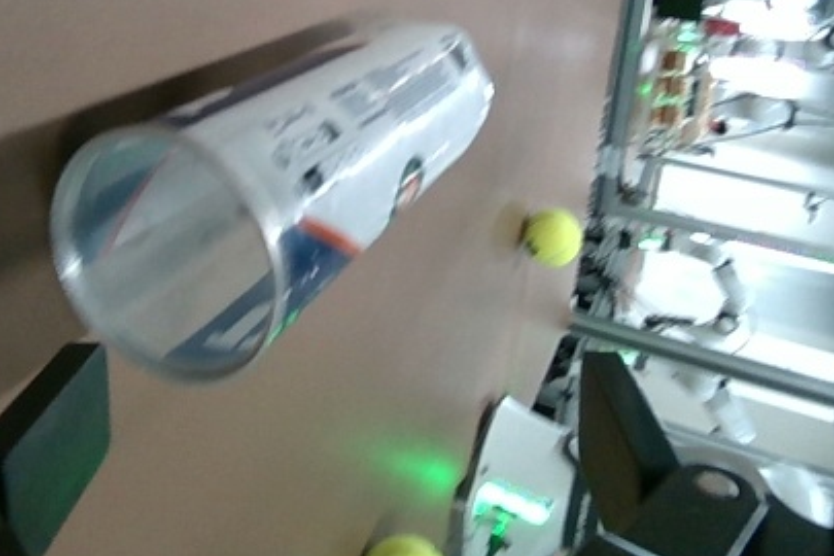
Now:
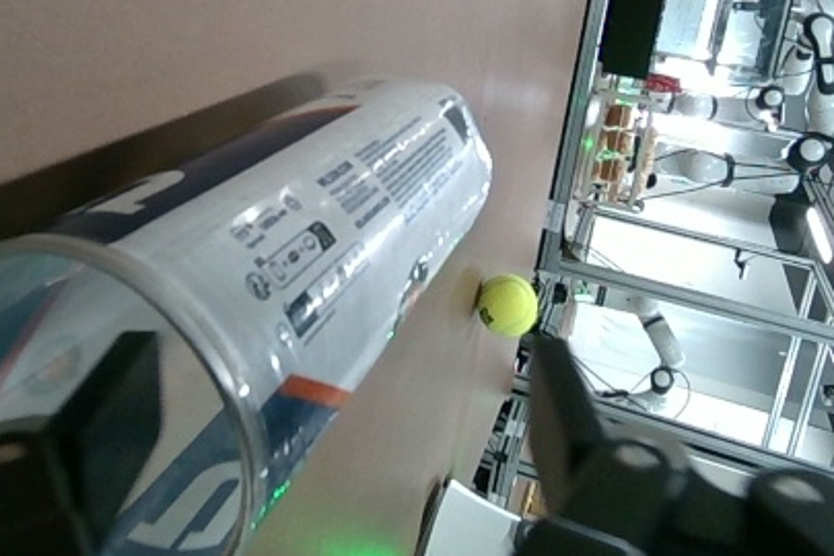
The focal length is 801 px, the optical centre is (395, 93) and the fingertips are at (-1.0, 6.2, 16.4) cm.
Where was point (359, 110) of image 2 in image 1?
[370, 45]
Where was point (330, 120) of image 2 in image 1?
[345, 52]
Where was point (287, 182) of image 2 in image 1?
[306, 94]
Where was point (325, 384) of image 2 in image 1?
[333, 232]
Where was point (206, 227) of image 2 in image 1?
[247, 121]
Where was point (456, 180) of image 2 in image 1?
[452, 101]
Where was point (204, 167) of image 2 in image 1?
[248, 85]
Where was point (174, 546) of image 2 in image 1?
[234, 341]
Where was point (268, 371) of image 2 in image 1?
[287, 214]
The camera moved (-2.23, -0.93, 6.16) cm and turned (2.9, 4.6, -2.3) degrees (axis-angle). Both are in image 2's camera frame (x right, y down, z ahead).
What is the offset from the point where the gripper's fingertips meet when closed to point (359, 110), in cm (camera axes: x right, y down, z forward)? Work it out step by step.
Match in image 1: (370, 45)
Lens distortion: small
Corrected for the turn = (370, 45) rotated by (-2.9, -4.6, 2.3) degrees = (307, 83)
Disparity in x = 307 - 359 = -52 px
Pixels from centre = 307 - 395 = -88 px
Depth = (focal length * move right - pixels from centre * move ahead) / disparity = (801 * (-2.23) - (-88) * 6.16) / (-52) = (-1786.23 - (-542.08)) / (-52) = -1244.15 / (-52) = 23.9 cm
Right of the camera = (x - centre x) * depth / focal length = (359 - 395) * 23.9 / 801 = -1.1 cm
Down from the camera = (y - centre y) * depth / focal length = (110 - 93) * 23.9 / 801 = 0.5 cm
From the fingertips = (right, down, depth) - fingertips = (-1.1, 0.5, 23.9) - (-1.0, 6.2, 16.4) = (-0.1, -5.7, 7.5) cm
Between the fingers? no
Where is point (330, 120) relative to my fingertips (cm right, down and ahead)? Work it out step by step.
Match in image 1: (345, 52)
Lens distortion: small
Corrected for the turn = (345, 52) rotated by (-2.9, -4.6, 2.3) degrees = (281, 89)
Disparity in x = 281 - 330 = -49 px
Pixels from centre = 281 - 395 = -114 px
Depth = (focal length * move right - pixels from centre * move ahead) / disparity = (801 * (-2.23) - (-114) * 6.16) / (-49) = (-1786.23 - (-702.24)) / (-49) = -1083.99 / (-49) = 22.1 cm
Right of the camera = (x - centre x) * depth / focal length = (330 - 395) * 22.1 / 801 = -1.8 cm
Down from the camera = (y - centre y) * depth / focal length = (120 - 93) * 22.1 / 801 = 0.7 cm
From the fingertips = (right, down, depth) - fingertips = (-1.8, 0.7, 22.1) - (-1.0, 6.2, 16.4) = (-0.8, -5.5, 5.7) cm
Between the fingers? no
